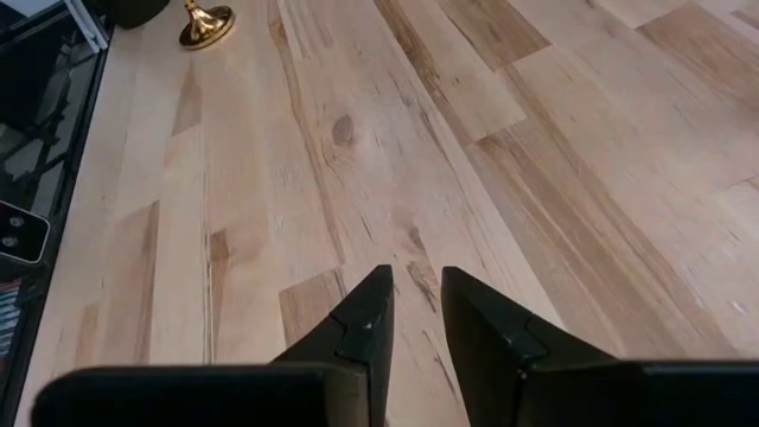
> how far away is the holder at pixel (204, 24) from the camera in this shot
(in mm) A rough figure will do.
around 414 millimetres
> My fingers vs the holder at pixel (204, 24): how far apart, left to right? (in mm) A rough figure will do.
left by 210 millimetres
